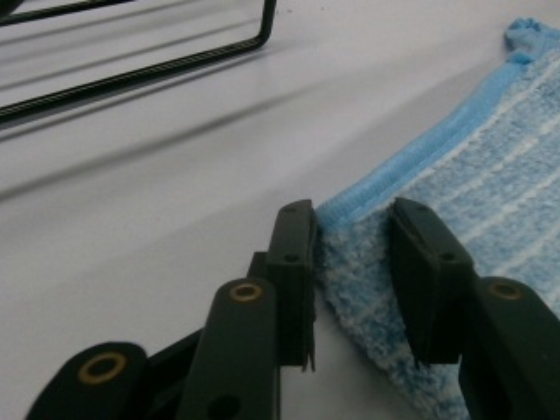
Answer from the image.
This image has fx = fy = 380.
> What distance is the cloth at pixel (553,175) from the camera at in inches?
4.2 in.
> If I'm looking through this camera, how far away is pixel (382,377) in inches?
3.9 in.
